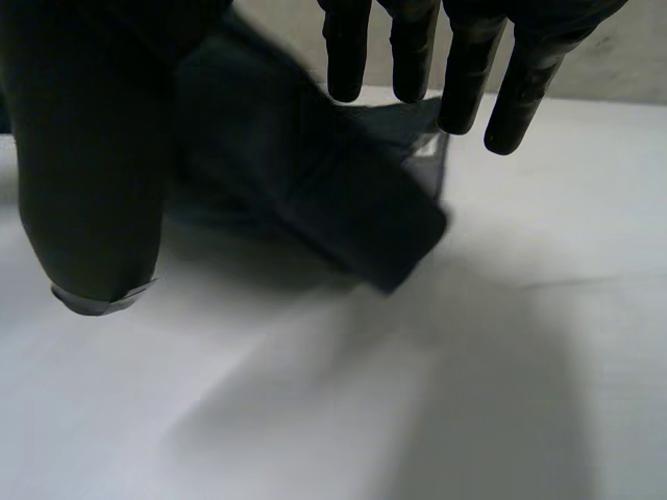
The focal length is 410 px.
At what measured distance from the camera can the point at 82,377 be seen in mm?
255

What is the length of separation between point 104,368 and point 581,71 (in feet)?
2.167

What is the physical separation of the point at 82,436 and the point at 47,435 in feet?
0.074

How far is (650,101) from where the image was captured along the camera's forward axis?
1.760 ft

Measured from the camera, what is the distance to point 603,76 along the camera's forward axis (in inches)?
21.71

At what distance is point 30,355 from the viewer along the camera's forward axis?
277 mm

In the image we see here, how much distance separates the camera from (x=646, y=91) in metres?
0.535

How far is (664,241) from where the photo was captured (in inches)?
11.07

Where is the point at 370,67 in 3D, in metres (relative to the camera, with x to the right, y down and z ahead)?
(0.072, -0.316, 0.720)

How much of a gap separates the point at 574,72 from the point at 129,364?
0.644 metres

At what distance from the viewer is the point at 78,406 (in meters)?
0.239

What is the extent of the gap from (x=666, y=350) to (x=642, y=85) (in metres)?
0.477

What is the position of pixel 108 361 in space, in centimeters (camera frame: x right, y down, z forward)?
(-14.2, 7.4, 26.2)

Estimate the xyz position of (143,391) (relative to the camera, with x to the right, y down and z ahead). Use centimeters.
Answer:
(-11.0, 8.6, 24.1)

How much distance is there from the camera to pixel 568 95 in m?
0.582

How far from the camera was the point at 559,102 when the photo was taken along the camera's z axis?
55.6 cm
